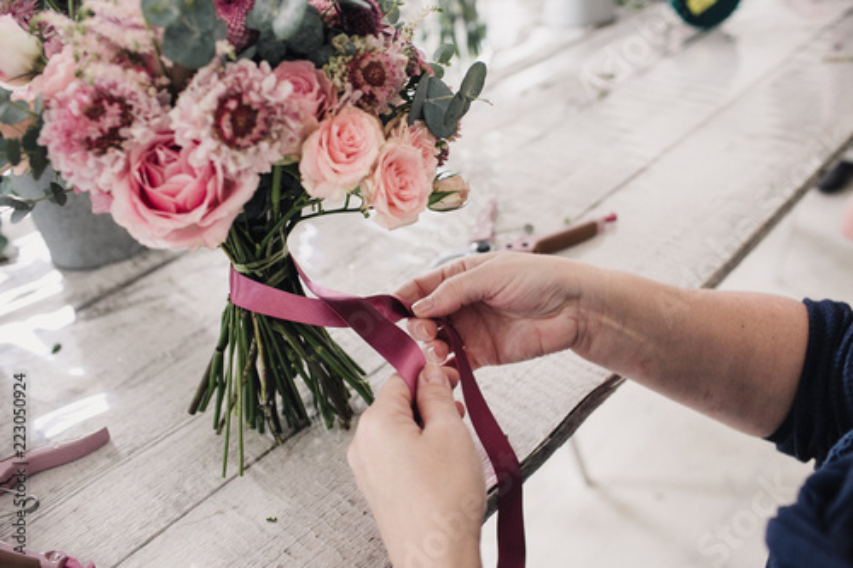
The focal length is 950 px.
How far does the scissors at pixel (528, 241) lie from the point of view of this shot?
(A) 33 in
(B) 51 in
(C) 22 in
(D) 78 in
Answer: A
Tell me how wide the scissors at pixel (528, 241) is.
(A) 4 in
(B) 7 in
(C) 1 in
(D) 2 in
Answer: D
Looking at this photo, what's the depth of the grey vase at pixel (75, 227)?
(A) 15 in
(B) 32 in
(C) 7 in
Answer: B
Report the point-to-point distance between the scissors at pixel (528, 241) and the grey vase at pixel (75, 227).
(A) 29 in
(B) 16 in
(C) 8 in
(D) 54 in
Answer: B
